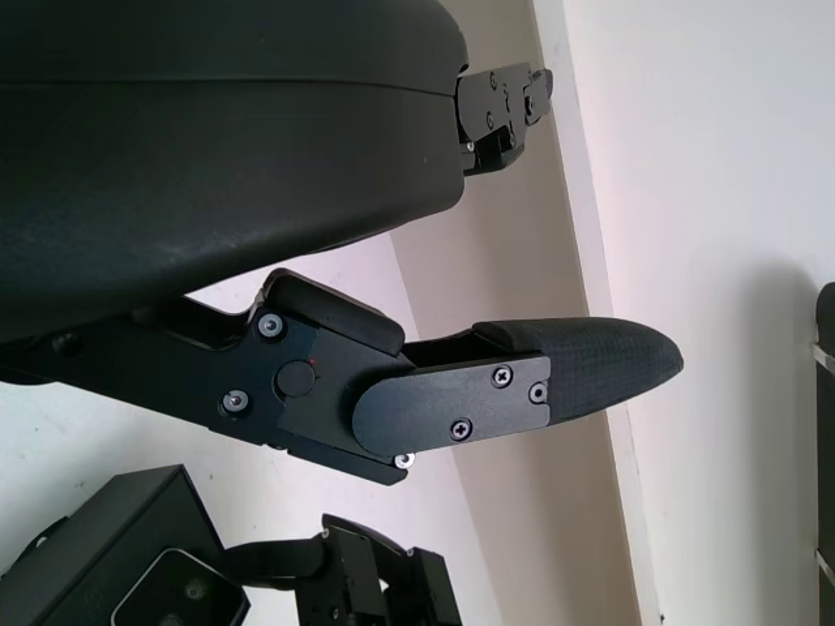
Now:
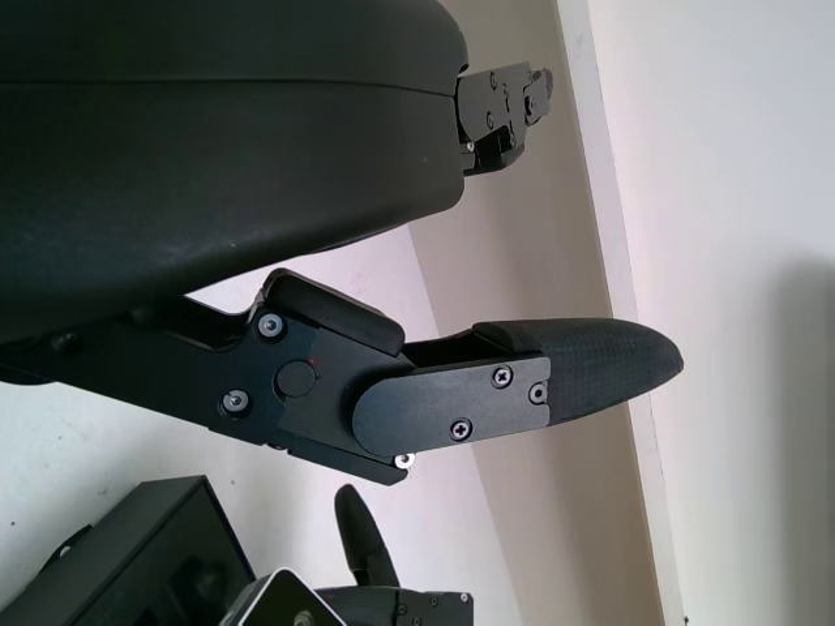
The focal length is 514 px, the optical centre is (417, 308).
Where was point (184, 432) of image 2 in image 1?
[163, 426]
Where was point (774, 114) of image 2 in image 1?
[743, 123]
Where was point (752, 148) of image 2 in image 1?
[722, 156]
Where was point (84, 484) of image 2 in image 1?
[60, 476]
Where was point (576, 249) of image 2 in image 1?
[554, 252]
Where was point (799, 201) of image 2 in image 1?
[767, 208]
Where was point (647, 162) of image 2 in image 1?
[623, 168]
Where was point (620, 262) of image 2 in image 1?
[597, 266]
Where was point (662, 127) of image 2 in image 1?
[637, 134]
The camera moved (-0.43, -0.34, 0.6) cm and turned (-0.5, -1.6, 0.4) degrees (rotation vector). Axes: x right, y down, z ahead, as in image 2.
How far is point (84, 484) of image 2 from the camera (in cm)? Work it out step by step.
Match in image 1: (60, 476)
Lens distortion: small
Corrected for the turn = (60, 476) rotated by (0.5, 1.6, -0.4) degrees = (83, 470)
Shift in y = 470 - 484 = -14 px
Pixels from centre = 470 - 308 = 162 px
Depth = (focal length * move down - pixels from centre * move ahead) / shift = (514 * (-0.34) - 162 * 0.6) / (-14) = (-174.76 - 97.2) / (-14) = -271.96 / (-14) = 19.4 cm
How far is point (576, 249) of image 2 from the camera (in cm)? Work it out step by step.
Match in image 1: (554, 252)
Lens distortion: small
Corrected for the turn = (554, 252) rotated by (0.5, 1.6, -0.4) degrees = (569, 246)
Shift in x = 569 - 576 = -7 px, too small to triangulate
Depth by eye ~ 44.0 cm
